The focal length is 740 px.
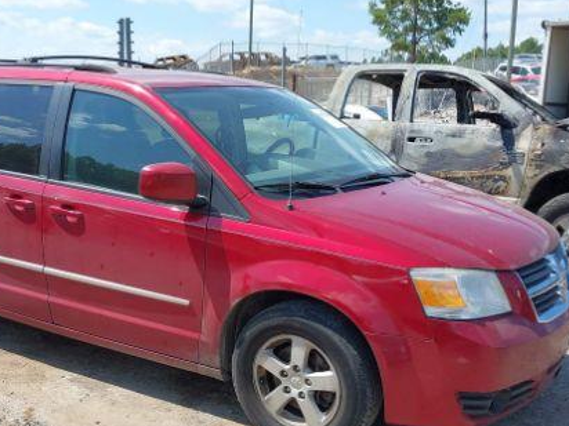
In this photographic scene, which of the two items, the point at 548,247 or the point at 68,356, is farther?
the point at 68,356

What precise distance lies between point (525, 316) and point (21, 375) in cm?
282

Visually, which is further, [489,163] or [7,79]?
[489,163]

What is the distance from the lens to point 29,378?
422 cm

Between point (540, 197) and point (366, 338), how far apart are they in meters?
4.15

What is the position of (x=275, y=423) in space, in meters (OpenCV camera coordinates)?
(-0.04, 1.00, 3.46)

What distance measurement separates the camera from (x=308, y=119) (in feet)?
14.8

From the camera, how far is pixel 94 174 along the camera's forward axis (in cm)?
395

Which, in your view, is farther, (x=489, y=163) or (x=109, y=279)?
(x=489, y=163)

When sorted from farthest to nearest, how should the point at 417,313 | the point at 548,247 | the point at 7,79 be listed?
1. the point at 7,79
2. the point at 548,247
3. the point at 417,313

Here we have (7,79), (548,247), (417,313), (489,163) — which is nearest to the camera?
(417,313)

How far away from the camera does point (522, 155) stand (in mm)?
6814

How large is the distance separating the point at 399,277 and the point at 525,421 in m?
1.34

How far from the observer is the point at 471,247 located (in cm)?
332

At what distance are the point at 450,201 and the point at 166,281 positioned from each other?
151cm

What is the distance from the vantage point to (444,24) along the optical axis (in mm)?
34068

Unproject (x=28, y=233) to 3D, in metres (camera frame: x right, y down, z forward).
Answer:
(-1.46, 0.12, 4.13)

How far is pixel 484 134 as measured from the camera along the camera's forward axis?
7.09m

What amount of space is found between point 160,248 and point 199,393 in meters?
0.97

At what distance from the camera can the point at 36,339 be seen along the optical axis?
16.0 ft

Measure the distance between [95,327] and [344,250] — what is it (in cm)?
156

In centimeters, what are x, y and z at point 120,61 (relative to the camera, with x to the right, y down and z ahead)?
(-110, -102, 499)

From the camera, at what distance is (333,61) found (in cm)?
3261
